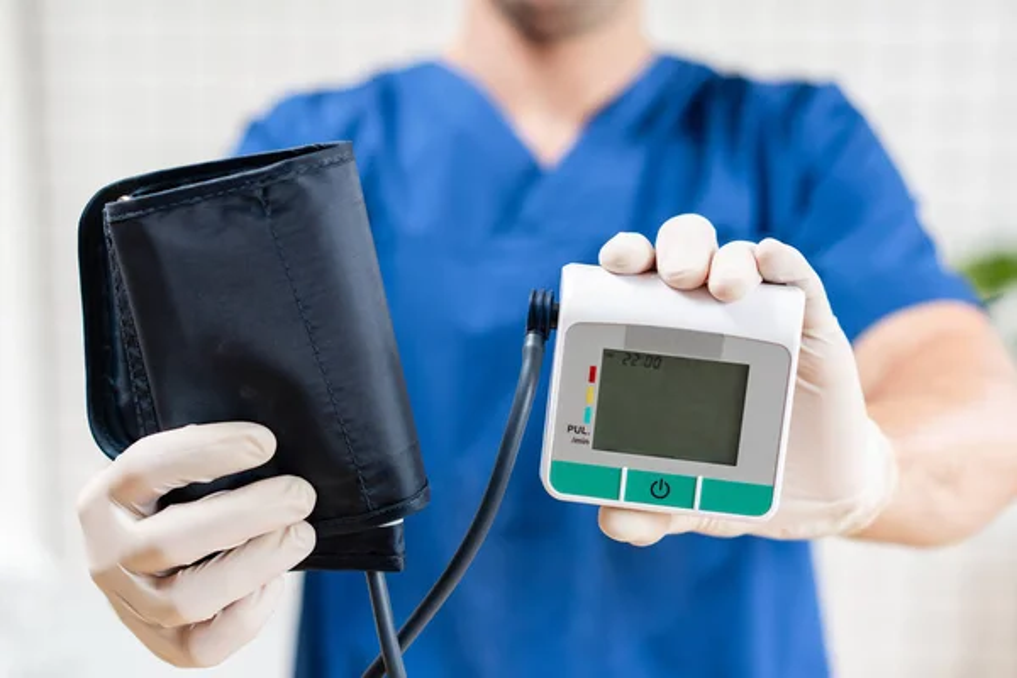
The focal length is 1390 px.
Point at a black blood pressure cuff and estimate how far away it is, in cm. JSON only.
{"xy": [258, 333], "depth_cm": 54.6}
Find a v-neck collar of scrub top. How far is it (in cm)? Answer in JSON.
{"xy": [583, 148], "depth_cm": 95.0}
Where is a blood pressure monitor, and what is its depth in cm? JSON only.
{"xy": [670, 397], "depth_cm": 60.5}
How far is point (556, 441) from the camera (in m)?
0.601
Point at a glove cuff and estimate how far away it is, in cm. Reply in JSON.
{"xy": [873, 489], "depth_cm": 71.9}
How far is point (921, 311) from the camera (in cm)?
86.2
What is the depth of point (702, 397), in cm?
60.5
